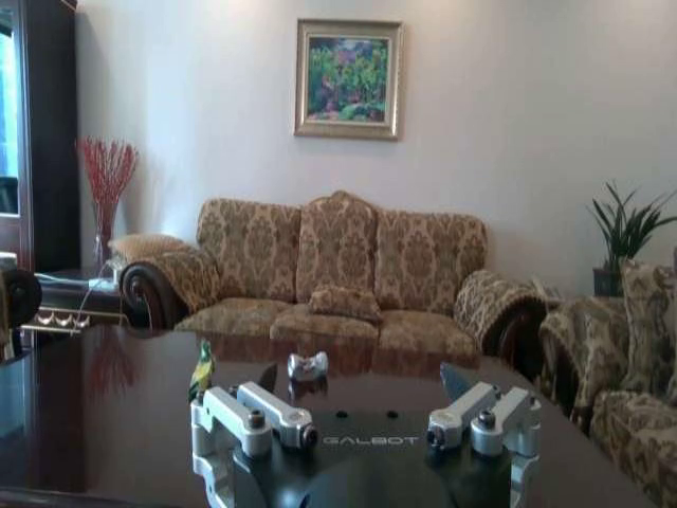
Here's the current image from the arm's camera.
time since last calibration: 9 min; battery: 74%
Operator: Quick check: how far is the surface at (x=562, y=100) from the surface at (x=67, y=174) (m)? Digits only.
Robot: 3.79
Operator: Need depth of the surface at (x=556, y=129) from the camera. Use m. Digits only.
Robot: 2.53
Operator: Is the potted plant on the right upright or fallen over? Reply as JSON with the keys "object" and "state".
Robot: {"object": "potted plant", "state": "upright"}
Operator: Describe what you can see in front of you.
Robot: I see a living room with a patterned three-seat sofa behind a dark glossy table, a framed painting on the wall, plants to either side, and my two metal grippers in the foreground.
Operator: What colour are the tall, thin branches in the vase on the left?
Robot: Red
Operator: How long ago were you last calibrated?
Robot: I was last calibrated 9 minutes ago.
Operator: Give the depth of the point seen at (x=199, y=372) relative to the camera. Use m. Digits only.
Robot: 0.95
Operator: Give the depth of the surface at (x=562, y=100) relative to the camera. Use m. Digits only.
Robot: 2.51
